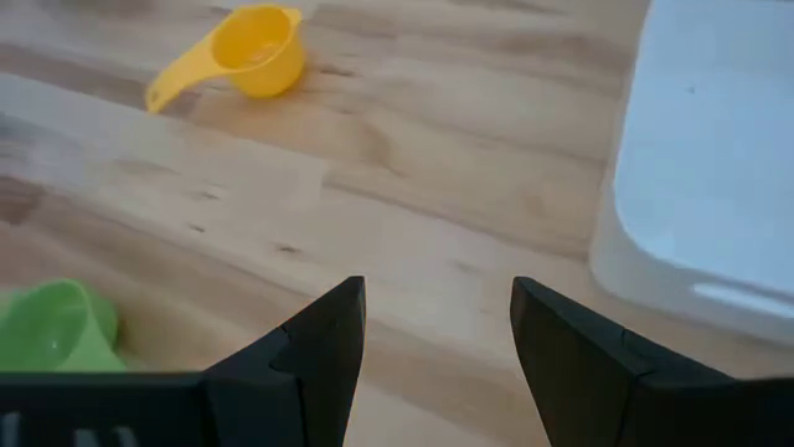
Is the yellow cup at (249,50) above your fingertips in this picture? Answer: Yes.
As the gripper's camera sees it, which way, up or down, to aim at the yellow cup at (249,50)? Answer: Should be up.
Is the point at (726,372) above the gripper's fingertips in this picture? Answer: No.
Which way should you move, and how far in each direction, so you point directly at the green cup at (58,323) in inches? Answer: Move 9.8 inches to the left and 4.0 inches down.
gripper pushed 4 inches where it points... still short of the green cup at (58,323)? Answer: Yes.
